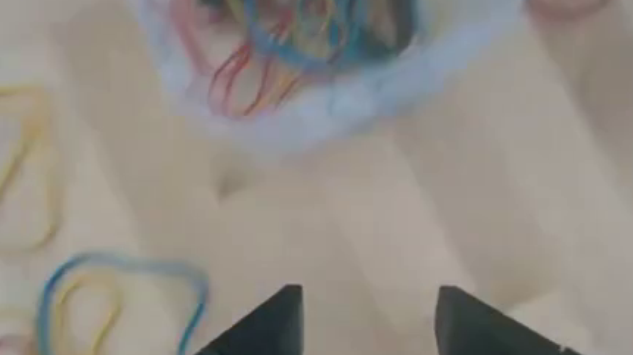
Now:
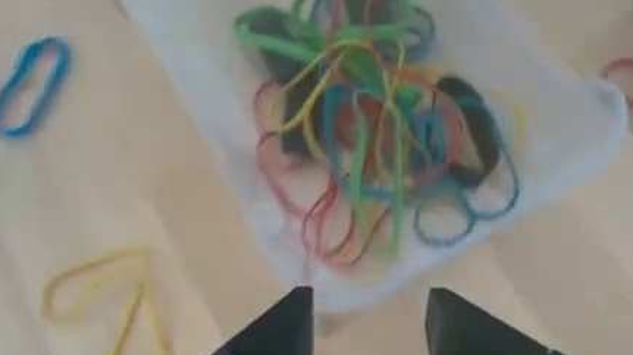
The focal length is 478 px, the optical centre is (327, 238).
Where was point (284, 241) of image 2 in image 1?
[191, 97]
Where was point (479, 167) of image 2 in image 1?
[391, 44]
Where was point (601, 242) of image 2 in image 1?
[494, 135]
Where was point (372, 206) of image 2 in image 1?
[284, 71]
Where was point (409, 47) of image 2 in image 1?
out of view
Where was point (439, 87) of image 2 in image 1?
out of view
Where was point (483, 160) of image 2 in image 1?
[398, 39]
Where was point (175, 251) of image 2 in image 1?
[74, 94]
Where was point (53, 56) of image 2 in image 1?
out of view
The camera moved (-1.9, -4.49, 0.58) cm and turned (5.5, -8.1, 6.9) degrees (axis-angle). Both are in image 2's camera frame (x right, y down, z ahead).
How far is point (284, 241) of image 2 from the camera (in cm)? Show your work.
Same point in image 1: (191, 97)
Lens distortion: small
Without the rotation = (191, 97) rotated by (-5.5, 8.1, -6.9) degrees = (251, 161)
Disparity in y = 161 − 241 = -80 px
Pixels from centre = 161 − 238 = -77 px
Depth = (focal length × move down − pixels from centre × move ahead) ÷ disparity = (478 × (-4.49) − (-77) × 0.58) ÷ (-80) = (-2146.22 − (-44.66)) ÷ (-80) = -2101.56 ÷ (-80) = 26.3 cm
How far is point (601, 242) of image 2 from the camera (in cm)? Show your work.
Same point in image 1: (494, 135)
Lens distortion: small
Without the rotation = (494, 135) rotated by (-5.5, 8.1, -6.9) degrees = (558, 153)
Disparity in y = 153 − 242 = -89 px
Pixels from centre = 153 − 238 = -85 px
Depth = (focal length × move down − pixels from centre × move ahead) ÷ disparity = (478 × (-4.49) − (-85) × 0.58) ÷ (-89) = (-2146.22 − (-49.3)) ÷ (-89) = -2096.92 ÷ (-89) = 23.6 cm
